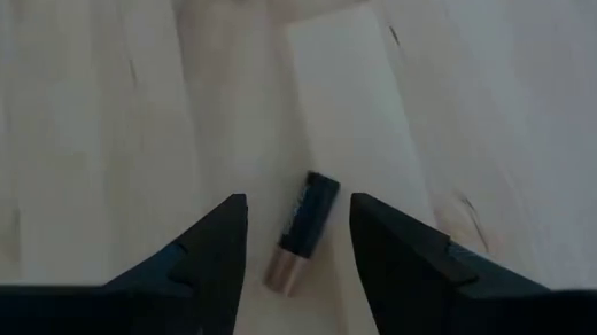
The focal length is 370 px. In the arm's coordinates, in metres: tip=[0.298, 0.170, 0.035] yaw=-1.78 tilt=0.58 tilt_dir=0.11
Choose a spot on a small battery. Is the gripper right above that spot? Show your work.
Small battery: pixel (301, 233)
Spot straight below the gripper: (307, 205)
Offset right in the image ~ -0.003 m
Offset up in the image ~ -0.011 m
Image right, in the arm's axes = (cos(yaw), sin(yaw)) = (cos(-1.78), sin(-1.78)) = (-0.208, -0.978)
Image up, in the arm's axes = (-sin(yaw), cos(yaw)) = (0.978, -0.208)
Move = offset right * image right + offset up * image up = -0.003 * (-0.208, -0.978) + (-0.011) * (0.978, -0.208) = (-0.010, 0.005) m
New position = tip + move = (0.298, 0.170) + (-0.010, 0.005) = (0.288, 0.175) m
Length of the move = sqrt((-0.010)**2 + 0.005**2) = 0.011 m
Lined up (within 0.02 m)? 0.011 < 0.02, so yes
